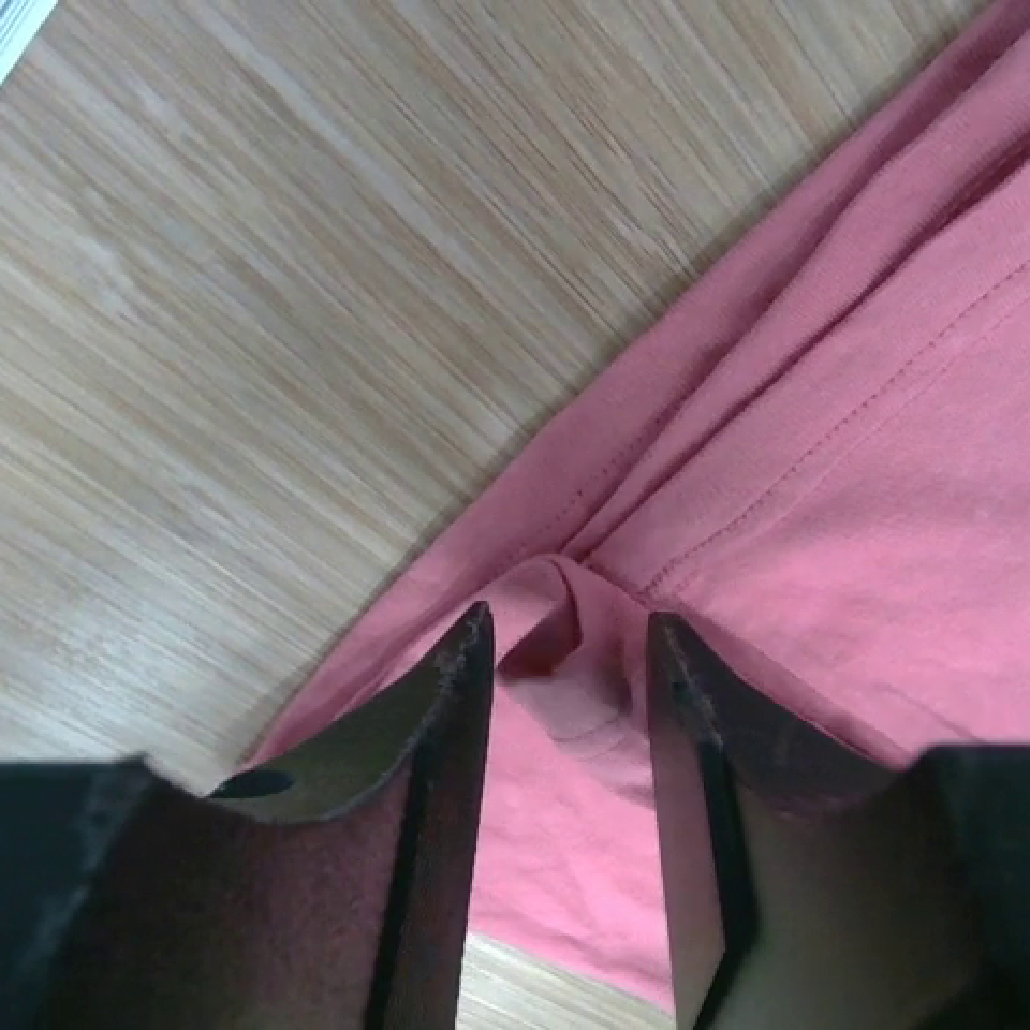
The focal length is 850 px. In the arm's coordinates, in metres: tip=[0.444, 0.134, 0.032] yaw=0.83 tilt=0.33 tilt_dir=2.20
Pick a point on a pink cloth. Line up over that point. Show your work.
Pink cloth: pixel (938, 455)
Going straight down, the gripper lands at: (573, 602)
Error right in the picture ≈ 0.066 m
Error up in the picture ≈ 0.025 m
Picture right, in the arm's axes = (cos(yaw), sin(yaw)) = (cos(0.83), sin(0.83)) = (0.675, 0.738)
Picture up, in the arm's axes = (-sin(yaw), cos(yaw)) = (-0.738, 0.675)
Move = error right × picture right + error up × picture up = 0.066 × (0.675, 0.738) + 0.025 × (-0.738, 0.675) = (0.026, 0.066) m
Target = tip + move = (0.444, 0.134) + (0.026, 0.066) = (0.470, 0.200) m
Length of the move = √(0.026² + 0.066²) = 0.071 m
Lined up to begin with (within 0.02 m)? 0.071 ≥ 0.02, so no
